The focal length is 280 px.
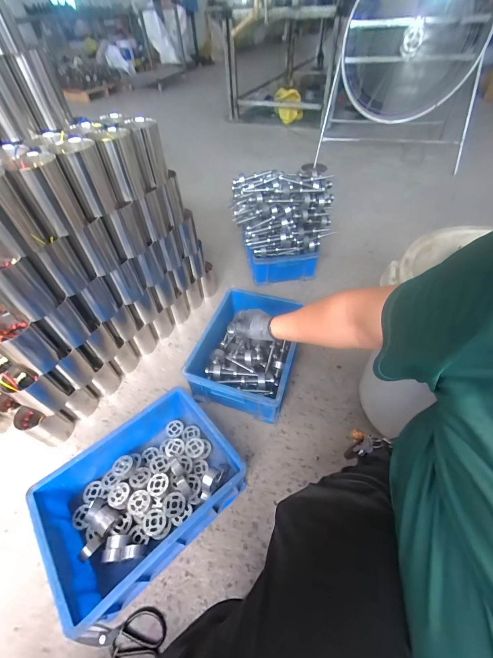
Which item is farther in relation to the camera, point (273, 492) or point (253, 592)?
point (273, 492)

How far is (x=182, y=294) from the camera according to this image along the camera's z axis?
1046 millimetres

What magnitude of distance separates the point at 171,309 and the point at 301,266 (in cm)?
57.3

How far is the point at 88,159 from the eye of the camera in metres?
0.56

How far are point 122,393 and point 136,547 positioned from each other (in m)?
0.45

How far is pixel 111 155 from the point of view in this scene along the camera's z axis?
60.0 cm

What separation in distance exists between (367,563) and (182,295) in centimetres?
91.8

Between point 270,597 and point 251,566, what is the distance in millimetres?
432

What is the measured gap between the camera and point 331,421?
823mm

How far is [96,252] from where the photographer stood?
0.67m

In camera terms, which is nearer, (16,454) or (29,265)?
(29,265)

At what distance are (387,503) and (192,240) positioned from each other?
89.1cm

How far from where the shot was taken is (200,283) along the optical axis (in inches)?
43.37

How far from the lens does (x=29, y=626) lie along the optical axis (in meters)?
0.56

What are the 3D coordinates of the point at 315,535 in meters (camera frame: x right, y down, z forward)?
(0.082, 0.242, 0.324)

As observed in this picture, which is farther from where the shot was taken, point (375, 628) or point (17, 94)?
point (17, 94)

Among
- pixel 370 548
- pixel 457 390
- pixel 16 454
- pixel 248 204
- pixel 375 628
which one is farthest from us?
pixel 248 204

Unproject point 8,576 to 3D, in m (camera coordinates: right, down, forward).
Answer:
(-0.529, 0.550, 0.612)

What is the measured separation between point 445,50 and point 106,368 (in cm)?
273.0

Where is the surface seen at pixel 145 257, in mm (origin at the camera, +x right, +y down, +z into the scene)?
(-289, -205, 789)

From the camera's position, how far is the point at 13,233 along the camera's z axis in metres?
0.52

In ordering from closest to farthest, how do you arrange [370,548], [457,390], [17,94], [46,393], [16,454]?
[457,390], [370,548], [17,94], [46,393], [16,454]

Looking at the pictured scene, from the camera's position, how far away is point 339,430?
806 millimetres
